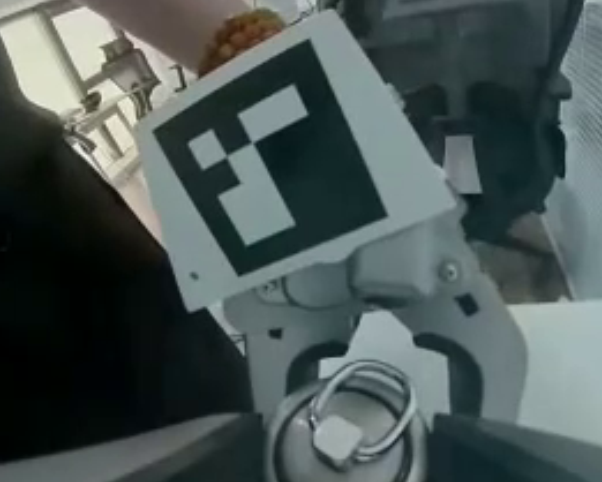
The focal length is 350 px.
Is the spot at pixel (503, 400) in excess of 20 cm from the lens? No.
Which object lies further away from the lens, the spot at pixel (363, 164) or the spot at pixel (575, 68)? spot at pixel (575, 68)
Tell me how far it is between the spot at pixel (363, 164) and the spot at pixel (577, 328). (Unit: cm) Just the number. 25.1
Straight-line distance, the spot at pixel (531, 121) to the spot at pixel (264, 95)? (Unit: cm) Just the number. 83.5
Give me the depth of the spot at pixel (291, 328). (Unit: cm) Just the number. 13.8
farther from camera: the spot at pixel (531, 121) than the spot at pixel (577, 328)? Yes.
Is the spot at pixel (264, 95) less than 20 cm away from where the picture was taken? Yes.
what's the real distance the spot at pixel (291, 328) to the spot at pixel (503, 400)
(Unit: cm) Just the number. 9.3
